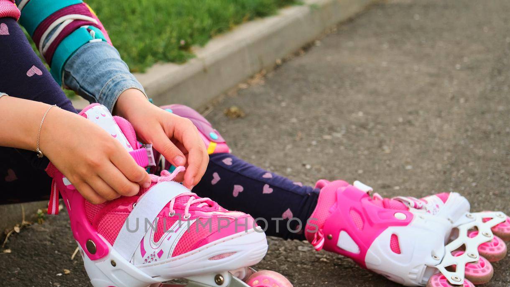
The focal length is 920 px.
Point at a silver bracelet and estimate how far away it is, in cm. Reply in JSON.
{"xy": [40, 131], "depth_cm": 103.1}
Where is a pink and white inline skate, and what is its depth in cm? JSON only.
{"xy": [165, 257], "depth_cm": 106.8}
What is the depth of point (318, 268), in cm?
137.4
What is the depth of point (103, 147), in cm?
101.5
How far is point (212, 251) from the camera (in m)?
1.049
